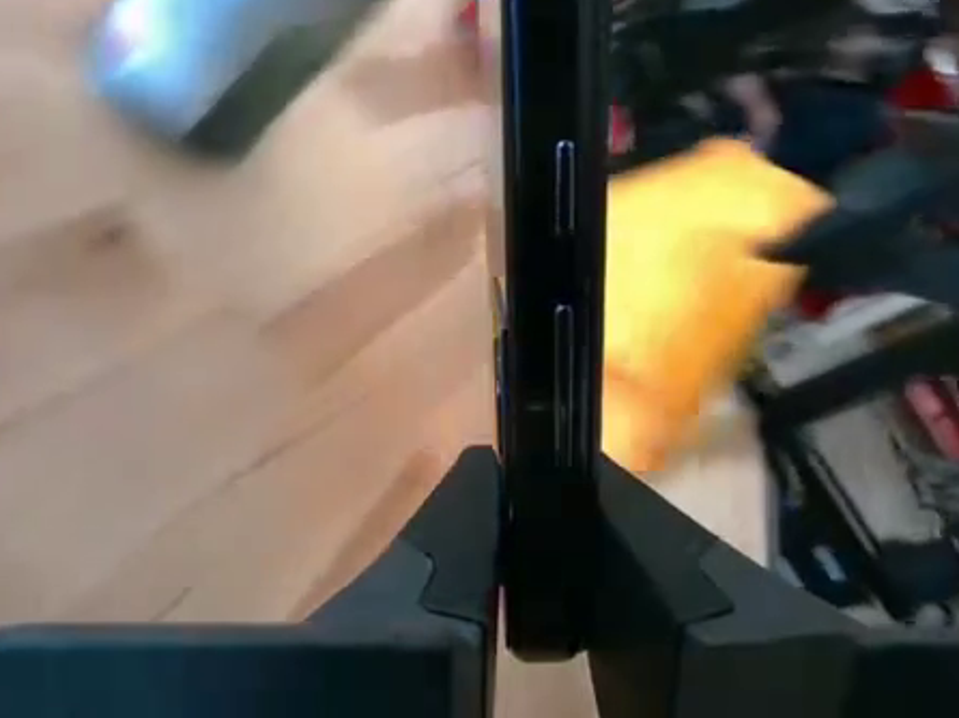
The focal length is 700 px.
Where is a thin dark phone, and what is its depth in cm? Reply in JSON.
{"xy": [547, 7], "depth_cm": 7.0}
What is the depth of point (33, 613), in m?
0.154
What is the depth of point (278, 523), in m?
0.214
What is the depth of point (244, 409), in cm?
22.2
